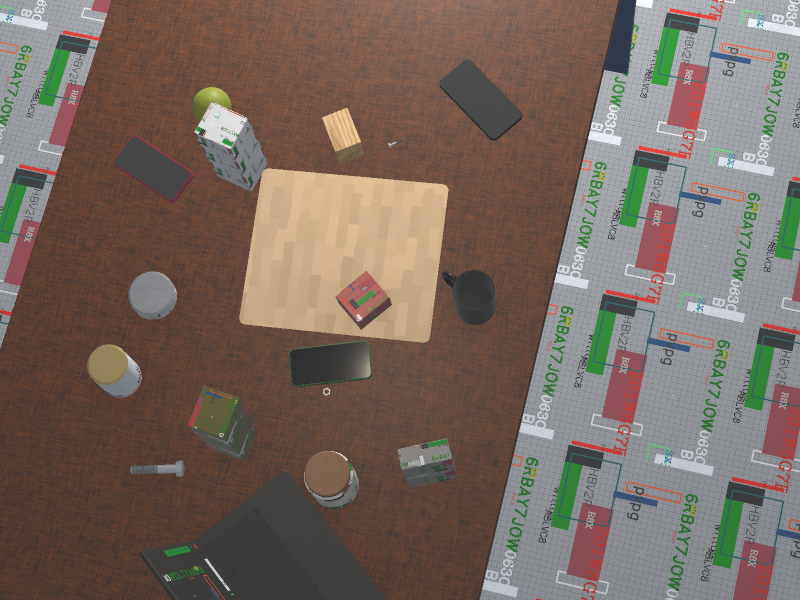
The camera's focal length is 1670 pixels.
checking depth order, pixel (x=668, y=86) or the jar seen at (x=331, y=479) nearer the camera? Answer in a sentence. -> Of pixel (x=668, y=86) and the jar seen at (x=331, y=479), the shallower in depth is the jar seen at (x=331, y=479).
The block seen at (x=343, y=136) is how far from the camera (centimetres)? Answer in a sentence. -> The z-distance from the camera to the block seen at (x=343, y=136) is 309 cm.
What's the camera depth reading for pixel (x=286, y=202) (centimetres)? Answer in a sentence. -> The camera sees pixel (x=286, y=202) at a depth of 313 cm.
What's the z-distance of pixel (x=522, y=462) from the camera (centimetres)? Answer in a sentence. -> In camera coordinates, pixel (x=522, y=462) has a depth of 372 cm.
how far away is the can seen at (x=152, y=295) from the camera in this shot
Report lengths in centimetres. Answer in a sentence. -> In this image, the depth of the can seen at (x=152, y=295) is roughly 307 cm.
